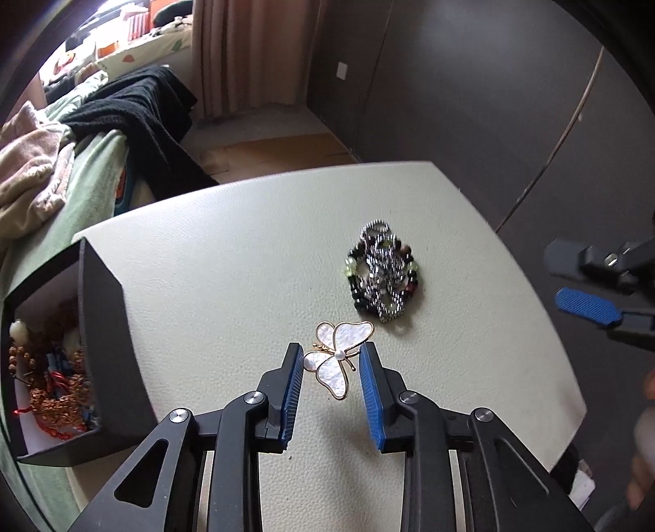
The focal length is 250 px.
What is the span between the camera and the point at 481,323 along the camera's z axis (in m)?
0.171

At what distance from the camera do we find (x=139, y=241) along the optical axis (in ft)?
0.543

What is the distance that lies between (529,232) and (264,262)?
0.586 m

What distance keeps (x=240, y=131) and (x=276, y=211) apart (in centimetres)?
122.8

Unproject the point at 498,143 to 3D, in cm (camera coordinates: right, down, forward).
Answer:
(40.7, -33.9, 43.4)

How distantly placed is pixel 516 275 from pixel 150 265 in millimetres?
328

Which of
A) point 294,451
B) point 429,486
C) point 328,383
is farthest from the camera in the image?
point 328,383

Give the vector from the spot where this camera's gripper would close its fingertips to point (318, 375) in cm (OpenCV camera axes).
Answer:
(-0.6, 1.8, 0.8)

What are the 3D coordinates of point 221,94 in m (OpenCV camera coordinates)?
(-0.589, -1.037, 0.993)

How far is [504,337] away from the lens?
167 mm

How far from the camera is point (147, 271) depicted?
15.4 centimetres

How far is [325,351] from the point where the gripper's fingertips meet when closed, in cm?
1.7

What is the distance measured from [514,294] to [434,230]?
3.92 inches

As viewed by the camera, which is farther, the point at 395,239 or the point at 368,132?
the point at 368,132

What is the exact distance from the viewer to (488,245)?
0.217 metres

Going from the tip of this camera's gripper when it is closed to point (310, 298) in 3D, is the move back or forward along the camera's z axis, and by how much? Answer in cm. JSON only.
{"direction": "forward", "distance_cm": 3.4}

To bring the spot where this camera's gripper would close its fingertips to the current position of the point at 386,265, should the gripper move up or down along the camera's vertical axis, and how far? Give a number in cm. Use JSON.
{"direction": "up", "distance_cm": 4.8}

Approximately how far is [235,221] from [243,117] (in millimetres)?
1409

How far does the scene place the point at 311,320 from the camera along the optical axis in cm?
15.7

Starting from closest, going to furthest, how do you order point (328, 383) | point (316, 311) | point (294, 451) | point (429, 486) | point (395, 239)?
point (429, 486), point (294, 451), point (328, 383), point (316, 311), point (395, 239)

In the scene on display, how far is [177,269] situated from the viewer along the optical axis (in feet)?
0.522

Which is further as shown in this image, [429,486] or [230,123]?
[230,123]

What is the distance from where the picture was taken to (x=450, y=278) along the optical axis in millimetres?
189

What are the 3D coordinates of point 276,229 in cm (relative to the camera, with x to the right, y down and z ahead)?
(-4.1, -4.2, 19.0)

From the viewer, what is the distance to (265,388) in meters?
0.083

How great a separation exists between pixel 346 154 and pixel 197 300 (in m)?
1.106

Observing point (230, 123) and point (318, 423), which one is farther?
point (230, 123)
